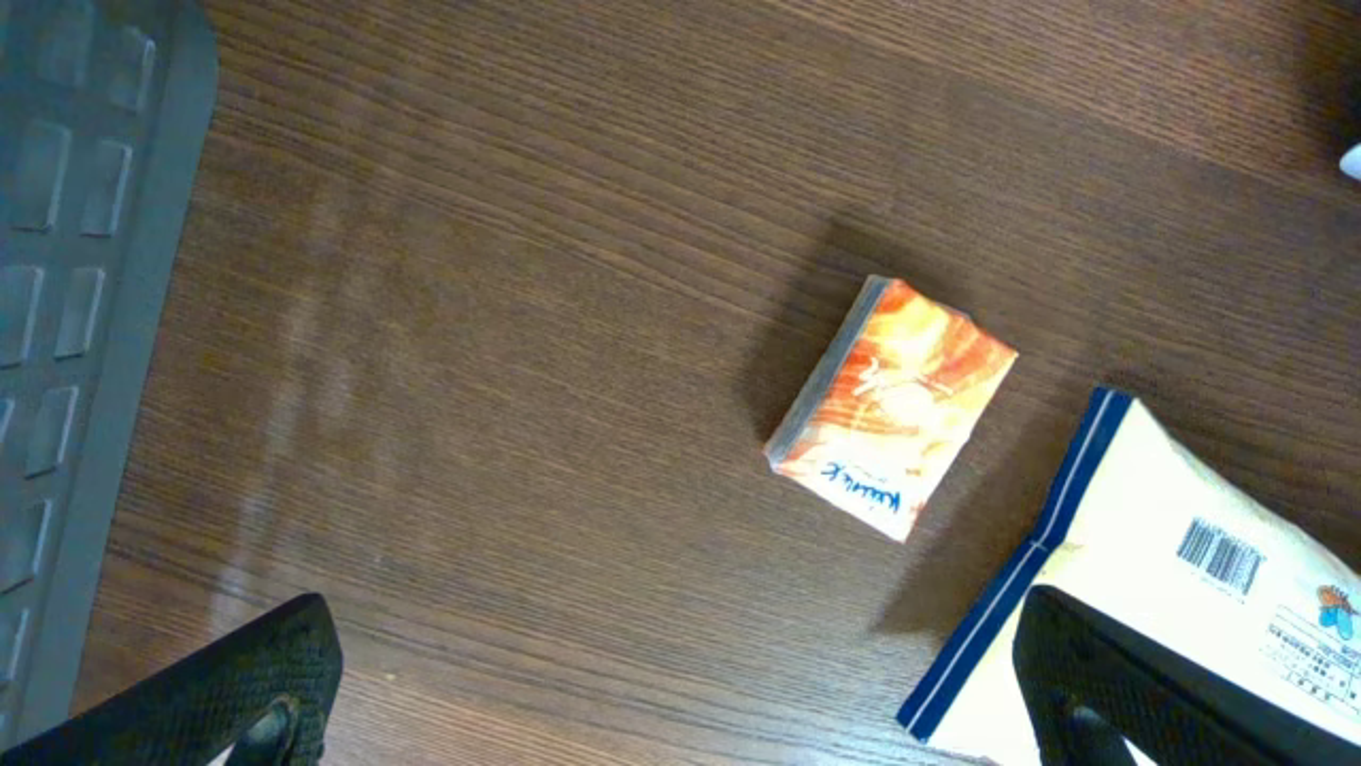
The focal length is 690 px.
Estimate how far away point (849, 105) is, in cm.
24.2
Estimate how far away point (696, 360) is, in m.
0.25
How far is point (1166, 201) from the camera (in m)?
0.24
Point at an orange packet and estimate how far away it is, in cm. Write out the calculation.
Location: (872, 435)
Edges: (831, 500), (947, 309)
Size in the image = sqrt((947 - 831)^2 + (500 - 309)^2) = 223 px
True size ≈ 7.2 cm
Depth = focal length * true size / size in the image = 690 * 7.2 / 223 = 22.3 cm
